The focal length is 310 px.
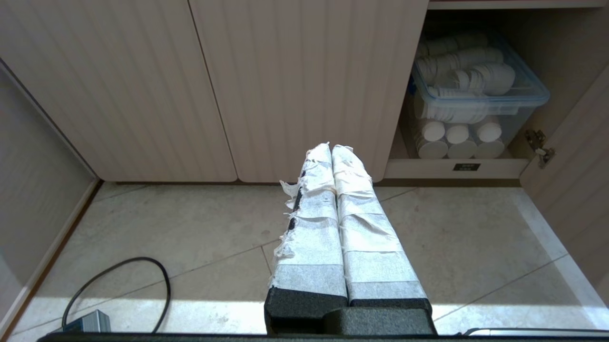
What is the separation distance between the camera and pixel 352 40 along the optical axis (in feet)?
1.955

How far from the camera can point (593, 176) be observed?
2.229 ft

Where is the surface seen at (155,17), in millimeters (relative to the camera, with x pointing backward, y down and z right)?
(-567, -291, -275)

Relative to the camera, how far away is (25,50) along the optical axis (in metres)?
0.626

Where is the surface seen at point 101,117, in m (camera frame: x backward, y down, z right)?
(-0.753, -0.143, -0.499)

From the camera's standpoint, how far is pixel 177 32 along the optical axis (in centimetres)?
58.8

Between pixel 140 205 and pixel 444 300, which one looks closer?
pixel 444 300

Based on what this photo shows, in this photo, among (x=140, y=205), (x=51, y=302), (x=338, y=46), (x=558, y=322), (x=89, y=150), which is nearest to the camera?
(x=338, y=46)

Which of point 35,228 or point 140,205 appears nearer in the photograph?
point 35,228

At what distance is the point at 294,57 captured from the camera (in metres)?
0.625

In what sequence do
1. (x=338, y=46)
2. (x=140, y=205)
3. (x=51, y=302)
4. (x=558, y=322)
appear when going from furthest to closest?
(x=140, y=205), (x=51, y=302), (x=558, y=322), (x=338, y=46)

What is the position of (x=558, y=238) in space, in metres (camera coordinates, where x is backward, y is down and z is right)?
(-0.781, 0.159, 0.641)

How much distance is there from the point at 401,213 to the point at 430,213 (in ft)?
0.277

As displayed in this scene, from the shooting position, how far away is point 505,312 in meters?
0.719

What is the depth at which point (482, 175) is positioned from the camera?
3.003 ft

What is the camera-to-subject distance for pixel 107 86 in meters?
0.684

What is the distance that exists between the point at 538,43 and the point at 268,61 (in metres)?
0.737

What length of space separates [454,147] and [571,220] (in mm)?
322

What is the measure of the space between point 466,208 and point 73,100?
3.517 ft

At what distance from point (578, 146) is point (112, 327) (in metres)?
1.154

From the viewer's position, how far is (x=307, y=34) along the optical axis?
589 millimetres

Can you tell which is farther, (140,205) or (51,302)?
(140,205)

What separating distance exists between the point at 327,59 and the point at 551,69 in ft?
1.981
